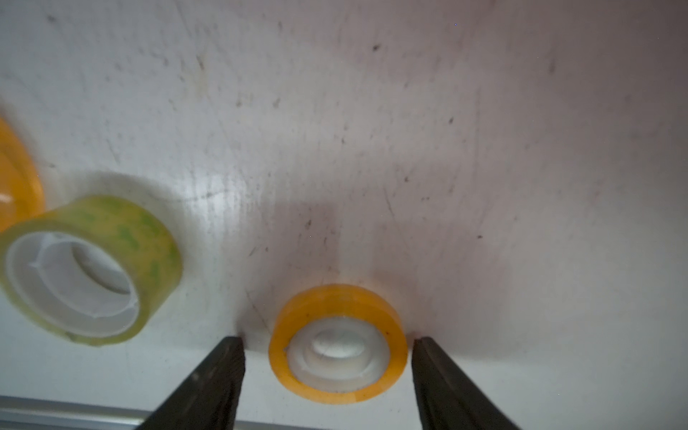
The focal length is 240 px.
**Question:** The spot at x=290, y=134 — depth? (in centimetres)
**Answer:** I'd estimate 7.3 centimetres.

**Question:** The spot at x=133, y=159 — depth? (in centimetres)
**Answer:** I'd estimate 7.5 centimetres.

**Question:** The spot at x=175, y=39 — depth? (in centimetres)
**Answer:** I'd estimate 6.4 centimetres.

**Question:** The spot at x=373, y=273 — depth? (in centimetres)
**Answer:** I'd estimate 9.5 centimetres.

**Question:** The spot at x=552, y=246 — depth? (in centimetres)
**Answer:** I'd estimate 9.0 centimetres.

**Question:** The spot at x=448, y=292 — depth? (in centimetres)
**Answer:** I'd estimate 9.8 centimetres.

